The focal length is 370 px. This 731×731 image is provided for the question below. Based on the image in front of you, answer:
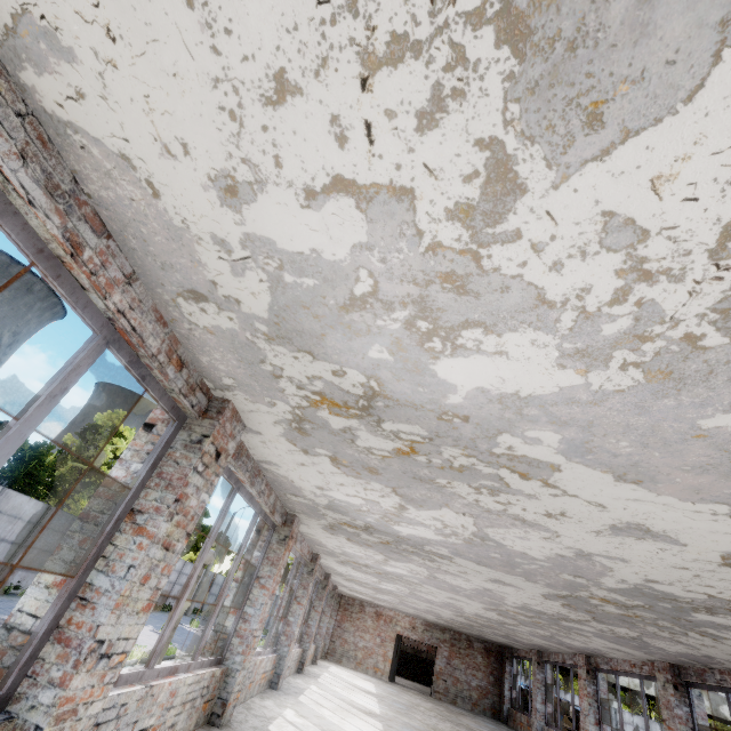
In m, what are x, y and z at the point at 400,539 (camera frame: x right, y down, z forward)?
(0.63, 3.17, 6.64)

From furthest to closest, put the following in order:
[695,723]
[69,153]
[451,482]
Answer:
[695,723] → [451,482] → [69,153]

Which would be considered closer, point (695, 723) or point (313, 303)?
point (313, 303)

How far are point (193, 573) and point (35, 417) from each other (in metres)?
3.19

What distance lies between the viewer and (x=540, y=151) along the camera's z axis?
130 cm

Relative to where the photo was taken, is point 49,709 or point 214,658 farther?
point 214,658

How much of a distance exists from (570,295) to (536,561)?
513cm

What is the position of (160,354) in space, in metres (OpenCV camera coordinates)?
(-1.62, -0.09, 2.88)

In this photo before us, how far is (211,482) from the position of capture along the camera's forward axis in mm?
3711

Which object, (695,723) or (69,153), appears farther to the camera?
(695,723)

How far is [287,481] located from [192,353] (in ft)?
10.1

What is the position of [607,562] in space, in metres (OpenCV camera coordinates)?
(3.04, 2.48, 4.59)

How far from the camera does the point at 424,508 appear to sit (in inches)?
191

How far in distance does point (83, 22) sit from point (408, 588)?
13.7 m

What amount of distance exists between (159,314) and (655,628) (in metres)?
9.65

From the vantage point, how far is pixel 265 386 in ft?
10.8

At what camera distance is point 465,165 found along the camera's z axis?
140cm

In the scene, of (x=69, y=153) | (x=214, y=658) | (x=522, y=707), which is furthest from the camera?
(x=522, y=707)

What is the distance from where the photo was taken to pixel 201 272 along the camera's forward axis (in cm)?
230

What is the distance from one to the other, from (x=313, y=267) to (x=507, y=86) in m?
1.18

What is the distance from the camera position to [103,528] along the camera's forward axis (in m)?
2.91

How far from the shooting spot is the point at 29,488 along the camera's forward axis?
1967 cm

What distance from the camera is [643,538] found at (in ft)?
12.2
